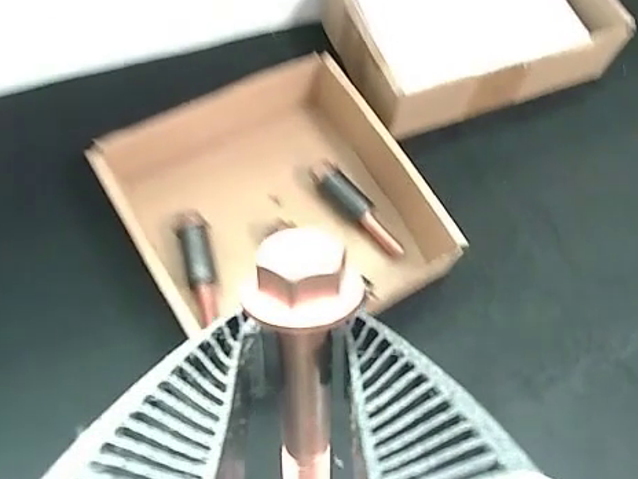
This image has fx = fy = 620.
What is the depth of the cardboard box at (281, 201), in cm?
39.8
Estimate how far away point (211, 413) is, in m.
0.096
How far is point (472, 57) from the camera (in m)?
0.467
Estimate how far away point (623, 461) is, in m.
0.378
